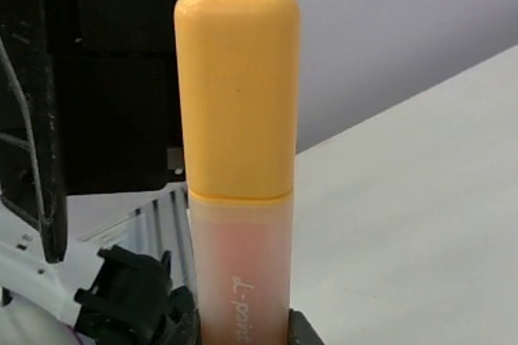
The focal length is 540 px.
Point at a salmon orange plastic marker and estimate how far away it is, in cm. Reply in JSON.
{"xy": [235, 29], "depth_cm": 9.6}
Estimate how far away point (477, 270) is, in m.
0.50
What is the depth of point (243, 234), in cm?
12.1
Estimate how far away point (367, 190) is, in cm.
62.8
